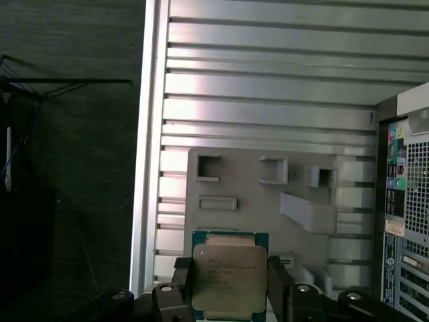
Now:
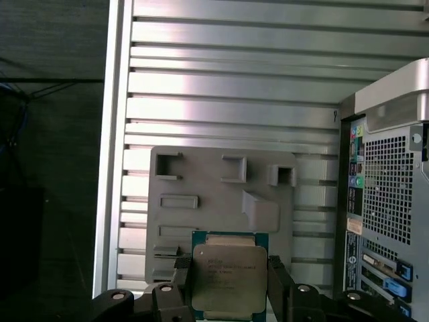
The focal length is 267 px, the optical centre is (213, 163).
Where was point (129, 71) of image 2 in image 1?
[166, 72]
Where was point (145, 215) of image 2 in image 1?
[181, 217]
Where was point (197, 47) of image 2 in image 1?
[233, 49]
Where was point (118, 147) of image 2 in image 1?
[155, 149]
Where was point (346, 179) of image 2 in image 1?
[384, 181]
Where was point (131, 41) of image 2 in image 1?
[167, 42]
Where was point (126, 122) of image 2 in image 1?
[162, 123]
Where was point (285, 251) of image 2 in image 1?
[321, 253]
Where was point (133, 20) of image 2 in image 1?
[169, 21]
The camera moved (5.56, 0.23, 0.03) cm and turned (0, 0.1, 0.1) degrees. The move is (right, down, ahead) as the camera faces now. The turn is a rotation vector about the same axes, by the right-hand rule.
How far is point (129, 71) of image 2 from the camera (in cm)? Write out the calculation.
In image 1: (166, 72)
Lens distortion: small
Without the rotation = (166, 72) rotated by (0, -0.1, -0.1) degrees = (165, 72)
Disparity in x = 165 − 129 = 36 px
Pixels from centre = 165 − 213 = -48 px
Depth = (focal length × move right − pixels from centre × move ahead) ÷ disparity = (267 × 5.56 − (-48) × 0.03) ÷ 36 = (1484.52 − (-1.44)) ÷ 36 = 1485.96 ÷ 36 = 41.3 cm
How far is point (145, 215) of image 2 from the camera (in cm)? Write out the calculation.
In image 1: (181, 217)
Lens distortion: small
Without the rotation = (181, 217) rotated by (0, -0.1, -0.1) degrees = (181, 217)
Disparity in x = 181 − 145 = 36 px
Pixels from centre = 181 − 213 = -32 px
Depth = (focal length × move right − pixels from centre × move ahead) ÷ disparity = (267 × 5.56 − (-32) × 0.03) ÷ 36 = (1484.52 − (-0.96)) ÷ 36 = 1485.48 ÷ 36 = 41.3 cm
